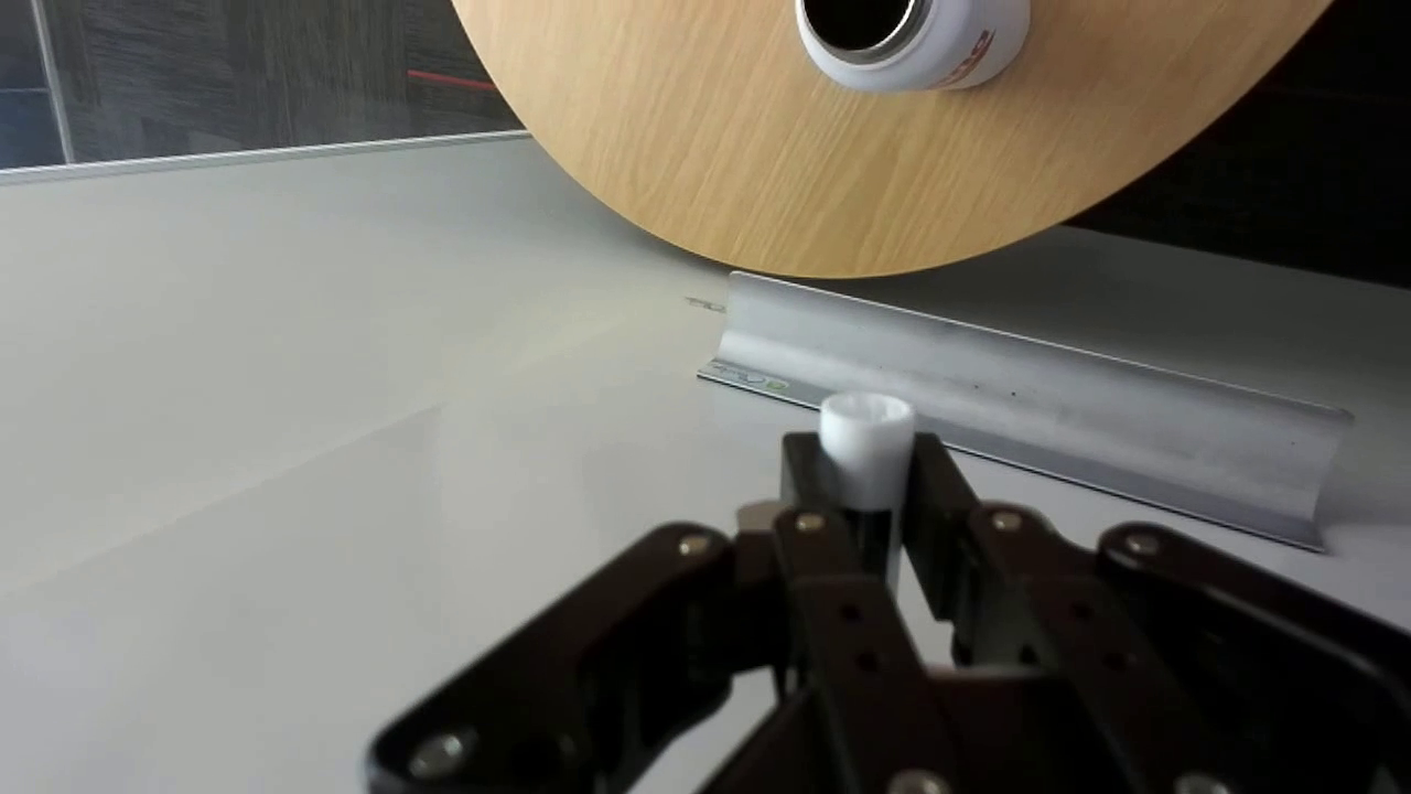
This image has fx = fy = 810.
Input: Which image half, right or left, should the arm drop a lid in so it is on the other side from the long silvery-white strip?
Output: left
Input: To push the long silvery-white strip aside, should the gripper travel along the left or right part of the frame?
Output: right
